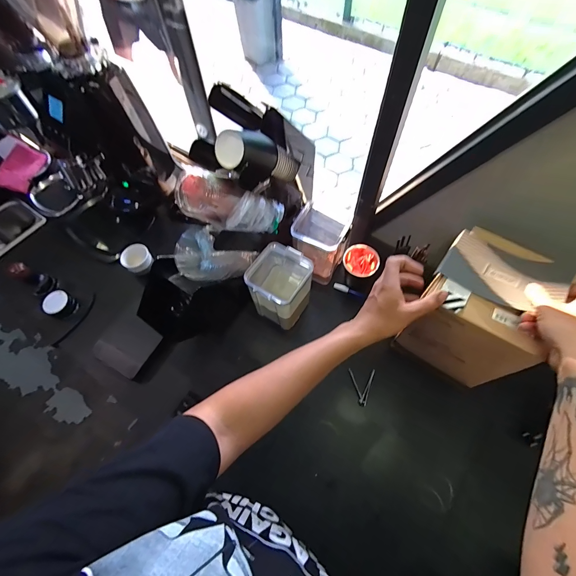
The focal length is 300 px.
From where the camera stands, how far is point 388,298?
1.490 ft

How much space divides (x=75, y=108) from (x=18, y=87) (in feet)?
0.680

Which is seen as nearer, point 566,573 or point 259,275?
point 566,573

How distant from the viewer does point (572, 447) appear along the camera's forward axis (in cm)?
29.5

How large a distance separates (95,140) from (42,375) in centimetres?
147.6

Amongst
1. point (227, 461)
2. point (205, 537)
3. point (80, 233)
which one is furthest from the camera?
point (80, 233)

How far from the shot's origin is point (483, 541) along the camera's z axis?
19.51 inches

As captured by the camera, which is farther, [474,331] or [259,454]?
[259,454]

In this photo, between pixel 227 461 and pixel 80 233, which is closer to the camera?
pixel 227 461

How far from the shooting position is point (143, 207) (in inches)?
34.76

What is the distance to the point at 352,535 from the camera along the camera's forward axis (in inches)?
20.10

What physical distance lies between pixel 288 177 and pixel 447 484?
0.654 meters

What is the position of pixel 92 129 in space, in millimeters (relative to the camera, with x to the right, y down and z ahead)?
(-447, -361, 706)

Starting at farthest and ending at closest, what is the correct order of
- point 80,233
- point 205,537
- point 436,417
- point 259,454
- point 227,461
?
1. point 80,233
2. point 436,417
3. point 259,454
4. point 227,461
5. point 205,537

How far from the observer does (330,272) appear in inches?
28.40

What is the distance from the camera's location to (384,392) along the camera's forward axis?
652 millimetres

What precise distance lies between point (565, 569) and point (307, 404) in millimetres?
413

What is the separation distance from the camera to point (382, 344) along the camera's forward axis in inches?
26.59

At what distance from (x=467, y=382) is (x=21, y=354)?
2115 mm

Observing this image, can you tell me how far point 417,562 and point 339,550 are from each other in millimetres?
133

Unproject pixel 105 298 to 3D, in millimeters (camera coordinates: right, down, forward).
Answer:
(-486, 30, 806)

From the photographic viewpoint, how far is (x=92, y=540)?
7.87 inches

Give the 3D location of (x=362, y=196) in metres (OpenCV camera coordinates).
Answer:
(0.156, -0.189, 0.629)
